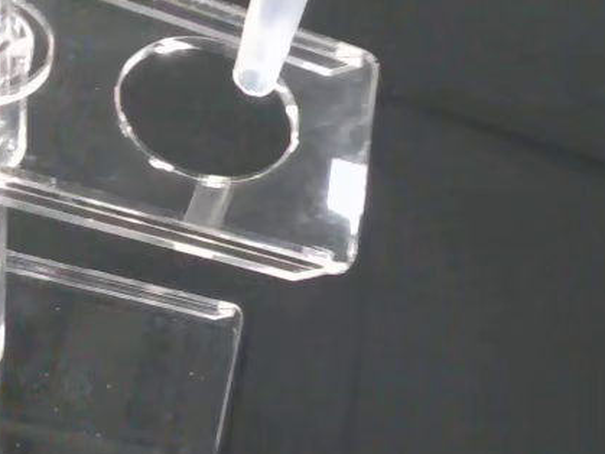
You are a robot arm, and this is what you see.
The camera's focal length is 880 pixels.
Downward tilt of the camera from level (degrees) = 54
